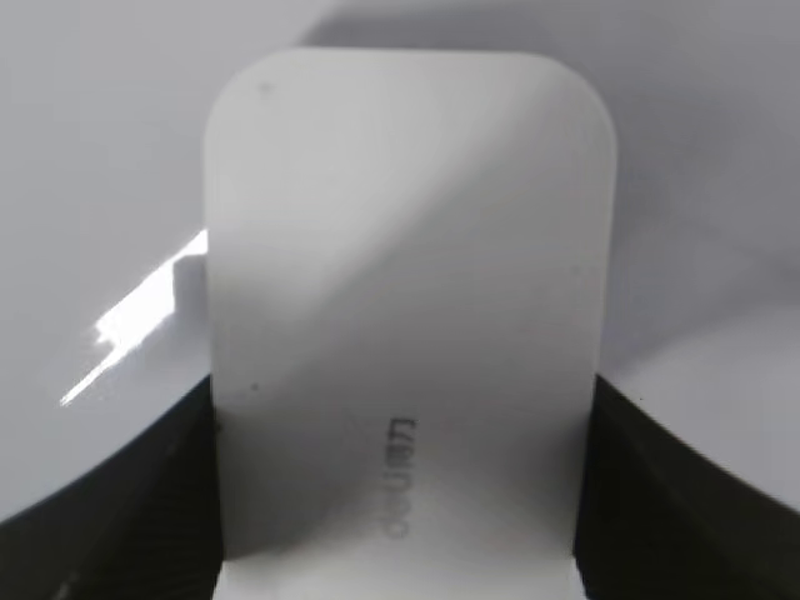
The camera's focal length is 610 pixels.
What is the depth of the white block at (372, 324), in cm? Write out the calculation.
True size: about 6.1 cm
Opposite edges: (211, 324), (601, 324)
Apparent size = 601 - 211 = 390 px
Depth = focal length * true size / apparent size = 610 * 6.1 / 390 = 9.5 cm
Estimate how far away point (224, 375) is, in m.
0.098
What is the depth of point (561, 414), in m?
0.098
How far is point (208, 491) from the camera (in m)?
0.096
